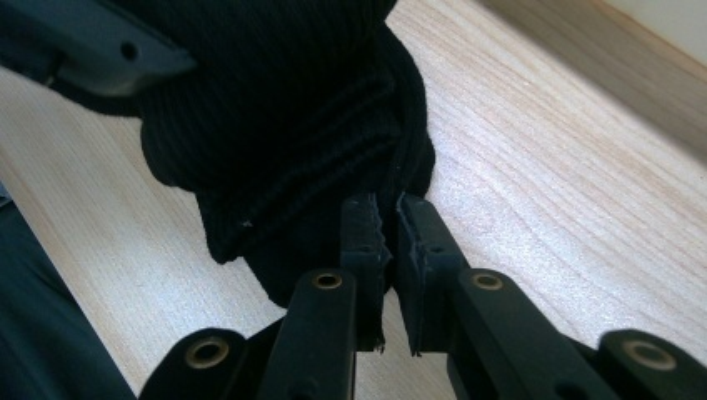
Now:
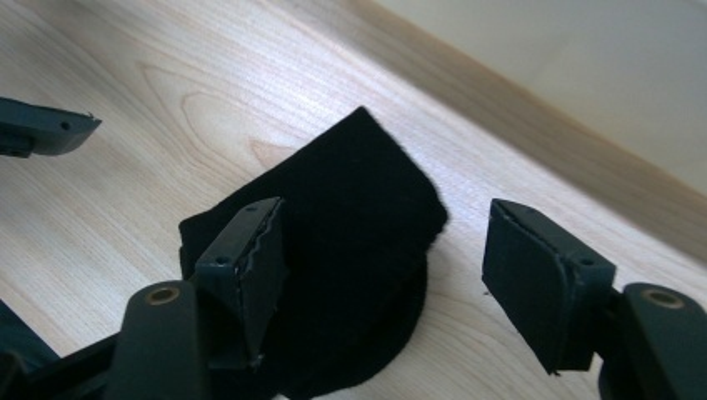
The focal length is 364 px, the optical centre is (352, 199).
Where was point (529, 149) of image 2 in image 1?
[618, 92]
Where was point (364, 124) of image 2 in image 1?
moved
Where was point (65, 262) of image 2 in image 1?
[71, 157]
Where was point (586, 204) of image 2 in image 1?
[688, 169]
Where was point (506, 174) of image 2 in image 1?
[582, 119]
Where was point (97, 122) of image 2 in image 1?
moved
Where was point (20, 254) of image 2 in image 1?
[30, 143]
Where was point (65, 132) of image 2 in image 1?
moved
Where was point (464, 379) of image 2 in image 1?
hidden
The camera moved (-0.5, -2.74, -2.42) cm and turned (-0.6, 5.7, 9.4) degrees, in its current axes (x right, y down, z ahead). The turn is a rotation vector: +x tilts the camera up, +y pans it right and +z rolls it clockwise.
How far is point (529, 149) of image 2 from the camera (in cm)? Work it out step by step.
Match in image 1: (618, 92)
Lens distortion: small
With the camera's turn undone = (618, 92) rotated by (0.6, -5.7, -9.4) degrees = (547, 58)
Parallax in y = 58 - 149 = -91 px
Pixels from centre = 58 - 199 = -141 px
Depth = (focal length * move down - pixels from centre * move ahead) / parallax = (364 * (-2.74) - (-141) * (-2.42)) / (-91) = (-997.36 - 341.22) / (-91) = -1338.58 / (-91) = 14.7 cm
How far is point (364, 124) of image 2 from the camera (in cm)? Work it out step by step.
Match in image 1: it moved, so can't triangulate
Depth by eye ~ 15.5 cm
